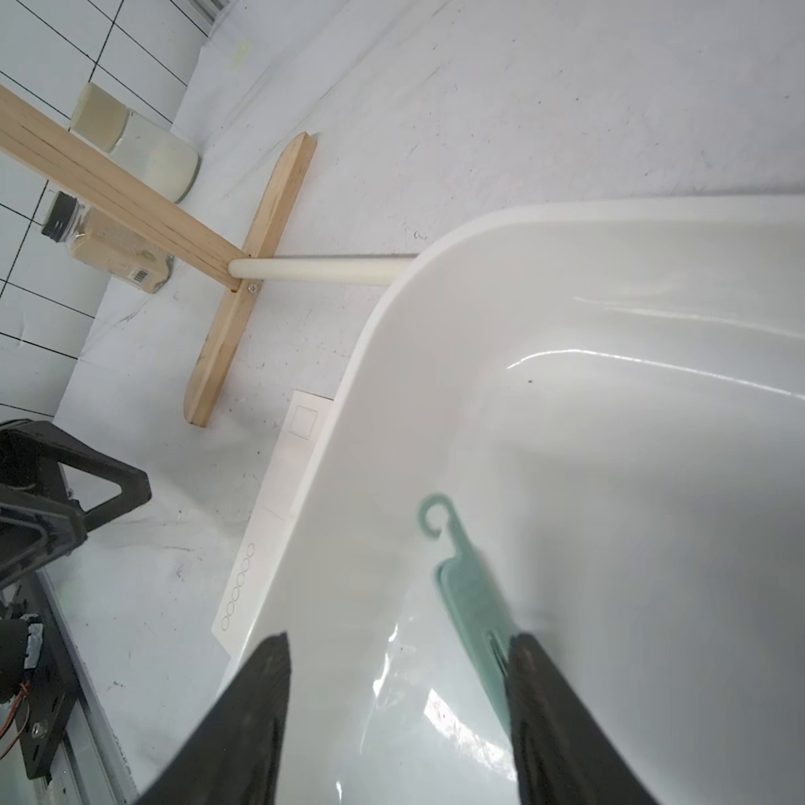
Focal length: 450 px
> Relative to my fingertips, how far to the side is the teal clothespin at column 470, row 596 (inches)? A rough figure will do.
right 1 inch
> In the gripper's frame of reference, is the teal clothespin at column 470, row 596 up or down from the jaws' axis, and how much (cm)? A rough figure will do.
down 4 centimeters
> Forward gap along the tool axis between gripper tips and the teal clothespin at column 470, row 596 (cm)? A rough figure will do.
5 centimeters
